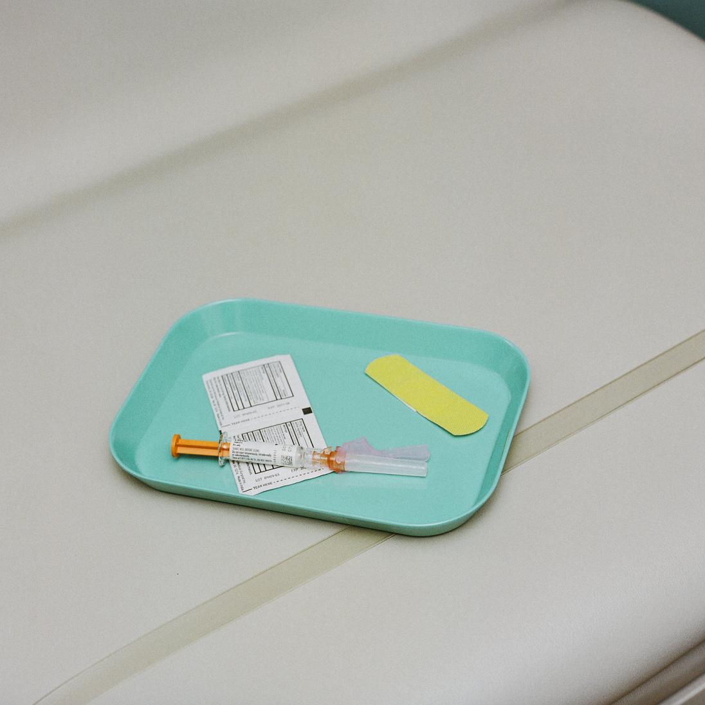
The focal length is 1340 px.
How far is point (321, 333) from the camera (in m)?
0.724
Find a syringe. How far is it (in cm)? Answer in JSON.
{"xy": [296, 456], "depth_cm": 65.4}
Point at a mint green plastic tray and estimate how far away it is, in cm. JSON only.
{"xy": [334, 410], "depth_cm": 68.9}
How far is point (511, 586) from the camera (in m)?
0.601
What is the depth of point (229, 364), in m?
0.716
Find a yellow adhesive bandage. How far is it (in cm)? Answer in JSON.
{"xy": [426, 395], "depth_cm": 69.1}
